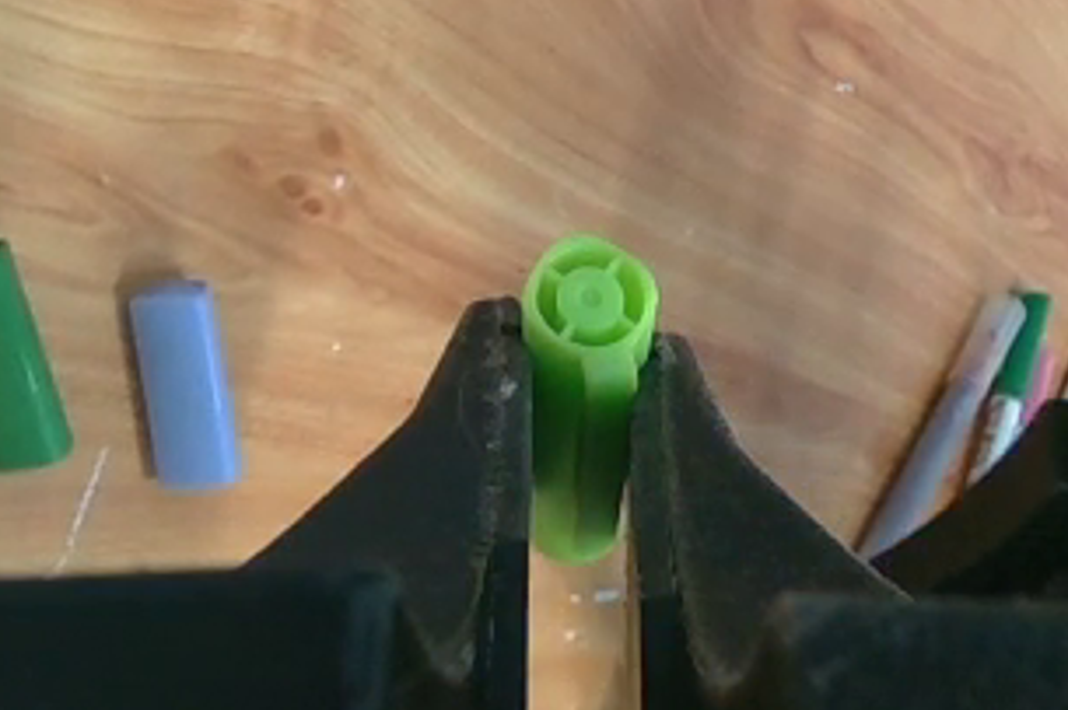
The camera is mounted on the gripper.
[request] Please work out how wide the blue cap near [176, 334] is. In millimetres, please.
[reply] 12 mm.
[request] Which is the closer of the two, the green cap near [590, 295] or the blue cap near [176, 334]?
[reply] The green cap.
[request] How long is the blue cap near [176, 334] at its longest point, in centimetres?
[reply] 3.2 cm.
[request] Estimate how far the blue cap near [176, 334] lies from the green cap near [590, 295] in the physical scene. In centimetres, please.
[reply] 9.8 cm.
